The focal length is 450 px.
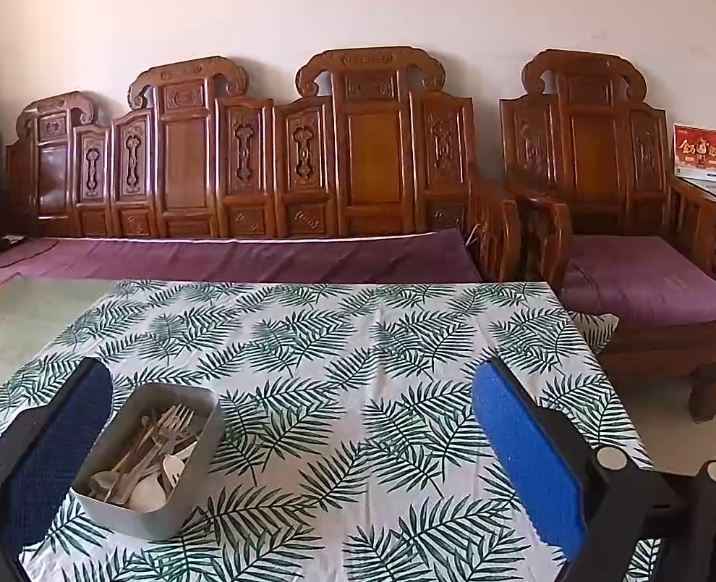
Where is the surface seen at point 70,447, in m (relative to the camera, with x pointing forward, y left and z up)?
(0.083, 0.065, -0.039)

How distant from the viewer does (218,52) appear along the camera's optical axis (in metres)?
1.439

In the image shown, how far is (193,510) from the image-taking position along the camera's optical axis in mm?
422

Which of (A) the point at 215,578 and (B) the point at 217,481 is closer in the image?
(A) the point at 215,578

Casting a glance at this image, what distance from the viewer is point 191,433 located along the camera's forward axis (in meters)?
0.510

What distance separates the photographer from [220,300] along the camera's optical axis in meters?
0.875

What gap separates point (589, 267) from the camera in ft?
3.746

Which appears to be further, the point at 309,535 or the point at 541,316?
the point at 541,316

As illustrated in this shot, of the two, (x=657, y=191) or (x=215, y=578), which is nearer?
(x=215, y=578)

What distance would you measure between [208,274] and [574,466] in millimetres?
1278

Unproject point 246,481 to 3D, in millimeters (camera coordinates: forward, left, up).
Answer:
(468, 119, -222)

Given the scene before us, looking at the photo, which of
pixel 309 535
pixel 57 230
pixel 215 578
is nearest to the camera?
pixel 215 578

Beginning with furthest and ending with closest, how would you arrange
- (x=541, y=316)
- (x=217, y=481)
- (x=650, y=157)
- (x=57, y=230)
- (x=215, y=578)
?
1. (x=57, y=230)
2. (x=650, y=157)
3. (x=541, y=316)
4. (x=217, y=481)
5. (x=215, y=578)

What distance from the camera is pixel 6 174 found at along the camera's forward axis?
1.618 m

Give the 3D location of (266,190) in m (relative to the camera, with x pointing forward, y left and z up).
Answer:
(1.532, 0.323, 0.355)

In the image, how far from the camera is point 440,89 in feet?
4.573

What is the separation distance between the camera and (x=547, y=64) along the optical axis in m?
1.323

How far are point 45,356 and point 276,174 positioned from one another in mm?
1051

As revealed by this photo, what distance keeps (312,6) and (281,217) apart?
0.782m

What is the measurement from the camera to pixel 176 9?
1.364 meters

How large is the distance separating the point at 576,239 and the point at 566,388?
96.3 cm

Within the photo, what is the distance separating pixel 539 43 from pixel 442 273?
0.931 m

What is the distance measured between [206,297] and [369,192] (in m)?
0.794
